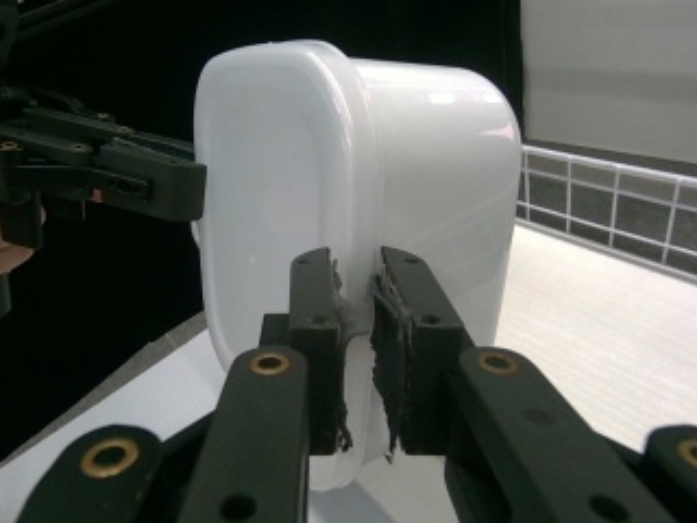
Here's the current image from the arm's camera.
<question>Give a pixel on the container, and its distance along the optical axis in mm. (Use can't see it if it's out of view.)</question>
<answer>(345, 164), 116 mm</answer>
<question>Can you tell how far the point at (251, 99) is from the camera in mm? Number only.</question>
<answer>158</answer>
